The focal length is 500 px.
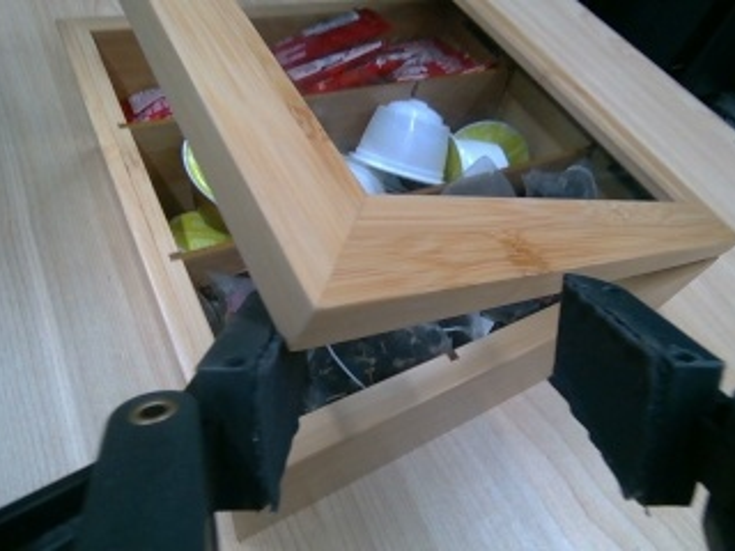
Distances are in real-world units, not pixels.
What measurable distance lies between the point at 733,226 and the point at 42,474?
0.44 m

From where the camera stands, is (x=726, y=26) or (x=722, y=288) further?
(x=726, y=26)

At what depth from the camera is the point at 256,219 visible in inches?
3.36

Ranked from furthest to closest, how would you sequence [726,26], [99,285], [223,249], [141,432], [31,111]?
[726,26] → [31,111] → [99,285] → [223,249] → [141,432]

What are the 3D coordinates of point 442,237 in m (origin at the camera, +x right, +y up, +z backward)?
(0.016, 0.008, -0.104)

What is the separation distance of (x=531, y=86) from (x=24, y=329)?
0.912 feet

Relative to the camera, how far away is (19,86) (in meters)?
0.31

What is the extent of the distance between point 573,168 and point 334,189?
0.17 m

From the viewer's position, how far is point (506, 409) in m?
0.24

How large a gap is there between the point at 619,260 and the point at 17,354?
0.24m

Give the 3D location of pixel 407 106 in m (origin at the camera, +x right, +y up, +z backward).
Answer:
(0.020, 0.082, -0.240)

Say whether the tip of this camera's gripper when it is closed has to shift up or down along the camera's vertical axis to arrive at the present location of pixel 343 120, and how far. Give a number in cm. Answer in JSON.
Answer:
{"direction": "up", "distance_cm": 8.4}

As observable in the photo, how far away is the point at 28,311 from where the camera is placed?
226mm

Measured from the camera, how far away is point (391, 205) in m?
0.10

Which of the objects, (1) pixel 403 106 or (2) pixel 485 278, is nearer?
(2) pixel 485 278

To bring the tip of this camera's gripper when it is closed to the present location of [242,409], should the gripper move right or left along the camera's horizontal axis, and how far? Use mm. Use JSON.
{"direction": "left", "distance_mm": 31}

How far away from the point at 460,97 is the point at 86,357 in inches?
8.89

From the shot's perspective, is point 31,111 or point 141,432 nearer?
point 141,432

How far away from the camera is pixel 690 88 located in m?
1.57

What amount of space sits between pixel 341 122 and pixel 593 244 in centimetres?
14.3

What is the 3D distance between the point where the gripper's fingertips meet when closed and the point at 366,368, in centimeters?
6.1

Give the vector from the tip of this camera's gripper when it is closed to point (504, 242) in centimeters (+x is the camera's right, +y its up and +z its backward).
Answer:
(1.9, 1.5, -0.8)

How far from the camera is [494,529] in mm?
206

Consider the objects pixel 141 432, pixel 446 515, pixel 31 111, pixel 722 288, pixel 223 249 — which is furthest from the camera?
pixel 722 288

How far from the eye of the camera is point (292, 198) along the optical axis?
0.09 metres

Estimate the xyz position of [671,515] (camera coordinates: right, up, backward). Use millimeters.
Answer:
(141, -111, -223)

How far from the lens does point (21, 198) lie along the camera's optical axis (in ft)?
0.85
